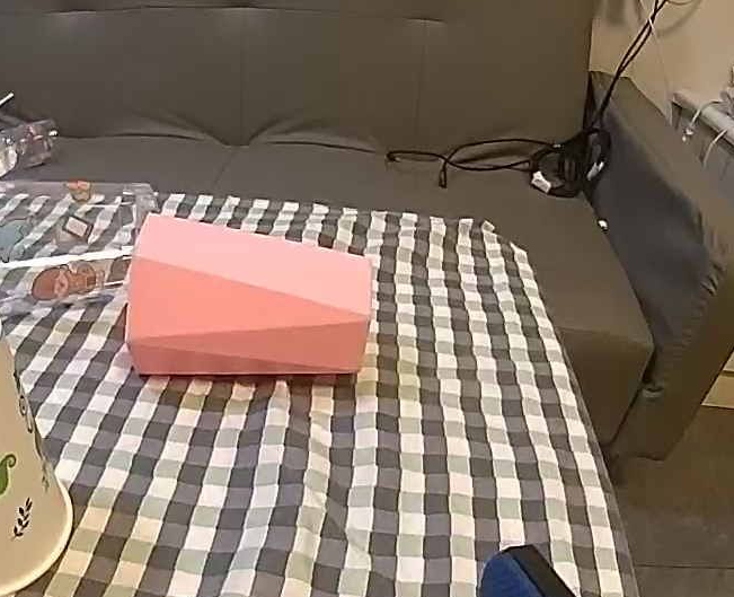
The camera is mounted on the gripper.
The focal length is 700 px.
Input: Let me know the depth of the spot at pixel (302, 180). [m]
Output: 1.002 m
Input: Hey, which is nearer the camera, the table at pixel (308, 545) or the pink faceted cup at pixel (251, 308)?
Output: the table
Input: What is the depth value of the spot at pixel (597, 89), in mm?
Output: 1100 mm
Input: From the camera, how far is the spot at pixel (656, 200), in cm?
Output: 85.7 cm
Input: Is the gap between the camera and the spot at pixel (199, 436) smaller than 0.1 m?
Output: no
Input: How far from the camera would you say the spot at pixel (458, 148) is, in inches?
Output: 44.6 in
